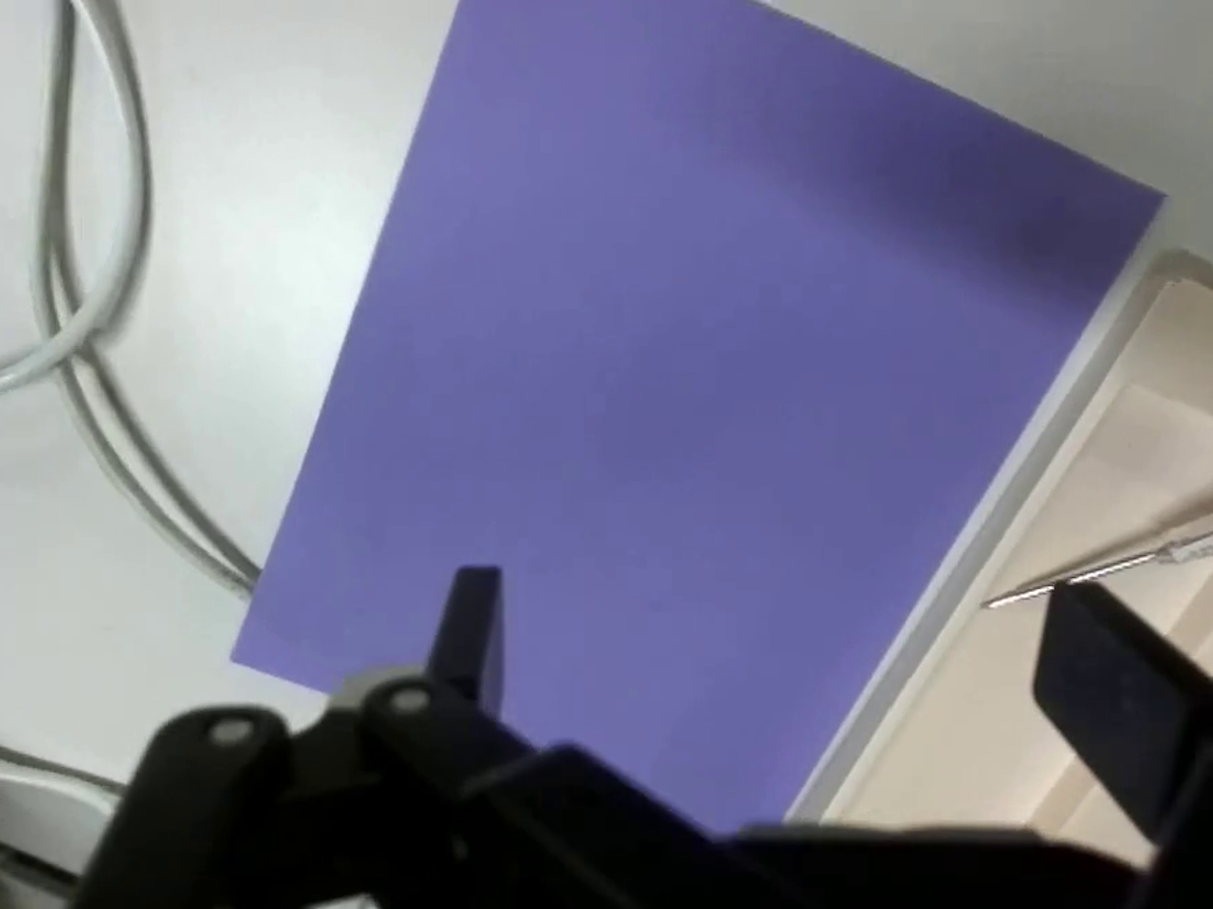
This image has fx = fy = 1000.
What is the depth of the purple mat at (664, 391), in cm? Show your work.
Real size ≈ 26.3 cm
Edges: (364, 286), (978, 501)
Size in pixels = √((978 - 364)² + (501 - 286)²) = 651 px
Distance = focal length · real size / size in pixels = 1000 · 26.3 / 651 = 40.4 cm
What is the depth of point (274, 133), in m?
0.392
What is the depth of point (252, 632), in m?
0.466
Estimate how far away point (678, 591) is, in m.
0.434
